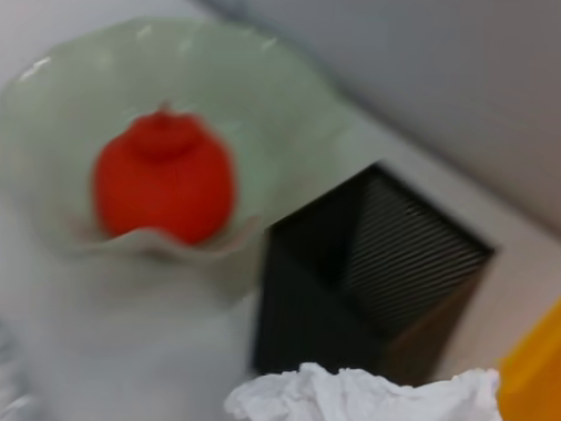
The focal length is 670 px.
front-most of pixel 314,327, pixel 224,267 ... pixel 314,327
pixel 442,31 observed depth ... 44.2 cm
depth at pixel 356,293 ... 37.4 cm
pixel 508,105 distance from lens ... 43.3 cm
